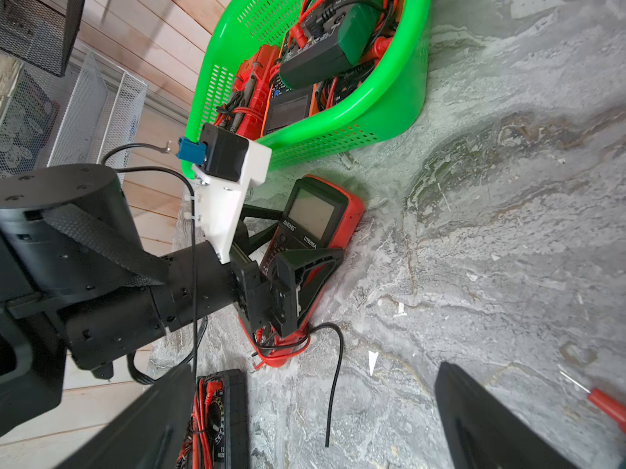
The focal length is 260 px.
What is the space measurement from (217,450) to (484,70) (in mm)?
451

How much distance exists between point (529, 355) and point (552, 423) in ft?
0.11

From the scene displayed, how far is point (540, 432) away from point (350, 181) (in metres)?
0.23

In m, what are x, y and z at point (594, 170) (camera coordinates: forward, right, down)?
(0.158, 0.173, -0.037)

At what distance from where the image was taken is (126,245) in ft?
0.50

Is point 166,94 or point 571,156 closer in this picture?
point 571,156

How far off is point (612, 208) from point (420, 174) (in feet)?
0.40

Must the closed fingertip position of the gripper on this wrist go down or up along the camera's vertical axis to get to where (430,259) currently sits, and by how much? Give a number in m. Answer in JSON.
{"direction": "up", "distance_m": 0.030}

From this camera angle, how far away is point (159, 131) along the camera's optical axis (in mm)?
689

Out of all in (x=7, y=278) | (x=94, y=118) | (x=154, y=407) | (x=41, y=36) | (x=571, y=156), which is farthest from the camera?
(x=94, y=118)

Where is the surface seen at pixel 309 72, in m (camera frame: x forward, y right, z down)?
(0.219, -0.003, -0.127)

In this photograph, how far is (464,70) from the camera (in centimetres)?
22.8

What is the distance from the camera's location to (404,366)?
0.696 feet

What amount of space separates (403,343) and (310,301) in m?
0.08

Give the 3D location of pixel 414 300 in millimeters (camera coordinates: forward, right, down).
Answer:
(218, 85, 51)

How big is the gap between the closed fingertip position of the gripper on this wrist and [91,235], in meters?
0.14

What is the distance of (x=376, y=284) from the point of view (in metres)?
0.24

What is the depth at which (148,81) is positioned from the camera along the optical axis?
64.2 cm

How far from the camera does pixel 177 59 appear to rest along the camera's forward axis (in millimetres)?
589

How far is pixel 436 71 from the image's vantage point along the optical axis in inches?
9.69

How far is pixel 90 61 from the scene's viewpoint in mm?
537

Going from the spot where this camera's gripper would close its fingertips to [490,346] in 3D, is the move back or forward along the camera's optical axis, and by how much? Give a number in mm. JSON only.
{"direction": "forward", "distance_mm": 80}

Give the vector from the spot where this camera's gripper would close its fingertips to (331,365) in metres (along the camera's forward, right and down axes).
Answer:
(0.165, 0.017, 0.071)

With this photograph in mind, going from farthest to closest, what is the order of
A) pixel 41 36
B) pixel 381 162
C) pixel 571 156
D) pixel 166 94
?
pixel 166 94 → pixel 41 36 → pixel 381 162 → pixel 571 156

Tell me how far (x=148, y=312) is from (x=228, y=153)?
11.6 centimetres

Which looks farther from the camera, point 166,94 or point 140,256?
point 166,94

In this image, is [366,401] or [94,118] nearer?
[366,401]
